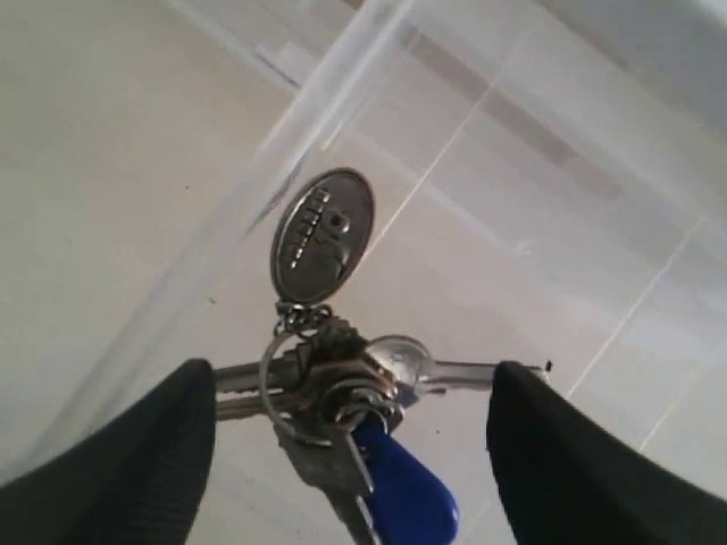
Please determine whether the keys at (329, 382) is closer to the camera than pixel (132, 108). Yep.
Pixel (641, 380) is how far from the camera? 324 mm.
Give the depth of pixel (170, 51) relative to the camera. 287 mm.
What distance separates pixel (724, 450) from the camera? 331 mm.
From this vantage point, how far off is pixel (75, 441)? 273 mm.
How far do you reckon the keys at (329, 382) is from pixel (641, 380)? 253 mm.
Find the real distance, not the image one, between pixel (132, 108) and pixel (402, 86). 140 mm.
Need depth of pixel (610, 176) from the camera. 326 mm.
